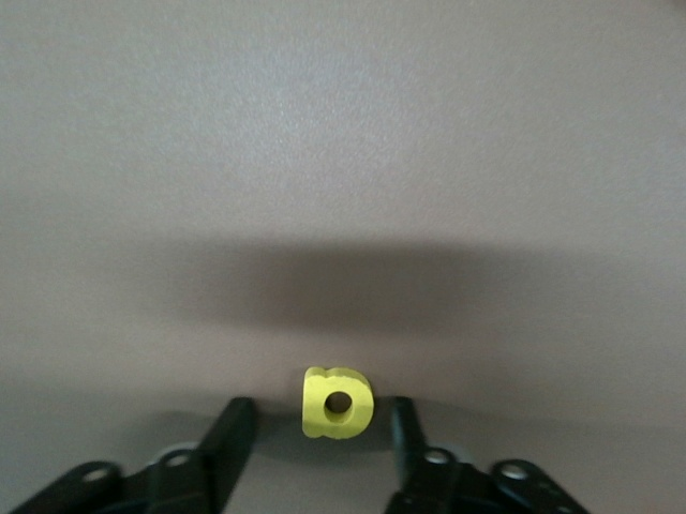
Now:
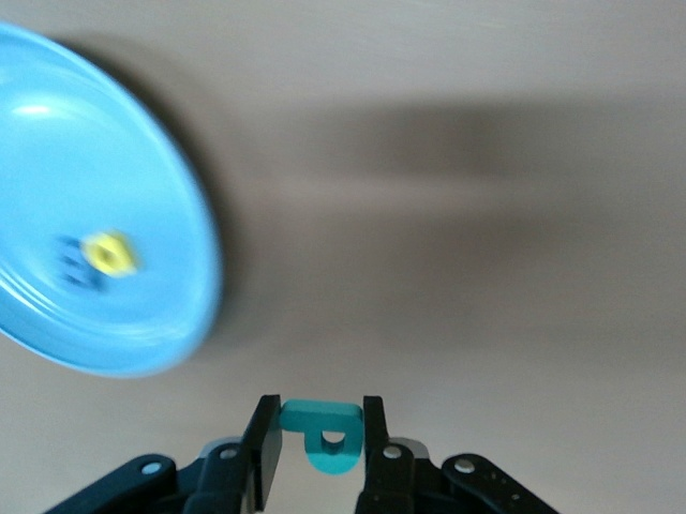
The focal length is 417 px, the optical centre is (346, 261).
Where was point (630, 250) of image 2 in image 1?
[58, 351]
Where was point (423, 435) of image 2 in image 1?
out of view
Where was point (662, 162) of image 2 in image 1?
[68, 243]
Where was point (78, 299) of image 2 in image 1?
out of view
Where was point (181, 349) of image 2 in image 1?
out of view
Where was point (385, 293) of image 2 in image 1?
out of view
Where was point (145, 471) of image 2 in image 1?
on the gripper
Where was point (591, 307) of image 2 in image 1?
[29, 430]
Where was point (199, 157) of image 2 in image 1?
out of view
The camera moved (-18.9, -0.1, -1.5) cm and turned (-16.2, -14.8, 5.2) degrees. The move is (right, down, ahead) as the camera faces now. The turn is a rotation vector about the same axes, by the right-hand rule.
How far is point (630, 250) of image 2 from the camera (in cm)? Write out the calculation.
In image 1: (58, 351)
Lens distortion: small
With the camera's turn undone = (58, 351) rotated by (16.2, 14.8, -5.2) degrees = (203, 245)
Shift in x = 203 - 630 = -427 px
Pixels from centre = 203 - 346 = -143 px
Depth = (focal length · move right - pixels from centre · move ahead) / shift = (417 · (-18.9) - (-143) · (-1.5)) / (-427) = (-7881.3 - 214.5) / (-427) = -8095.8 / (-427) = 19.0 cm
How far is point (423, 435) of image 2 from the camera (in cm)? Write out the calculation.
In image 1: out of view, so can't triangulate
Estimated depth ≈ 26.4 cm
